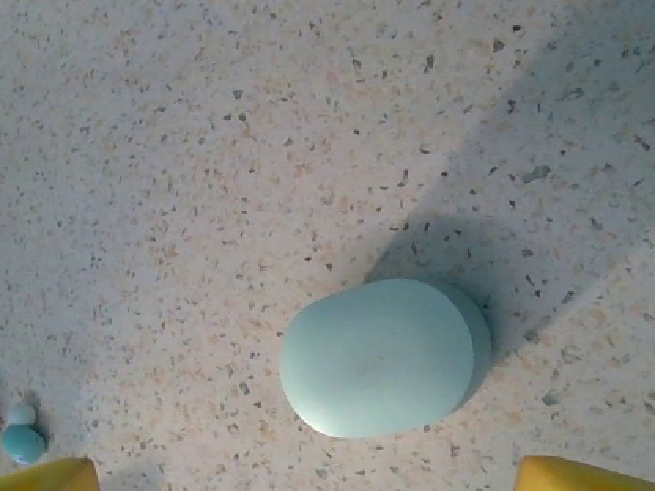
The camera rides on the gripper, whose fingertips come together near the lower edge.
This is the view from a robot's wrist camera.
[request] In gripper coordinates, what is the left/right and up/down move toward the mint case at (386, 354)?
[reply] 22 millimeters to the right, 22 millimeters down.
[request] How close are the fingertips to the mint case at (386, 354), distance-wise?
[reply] 74 millimeters.
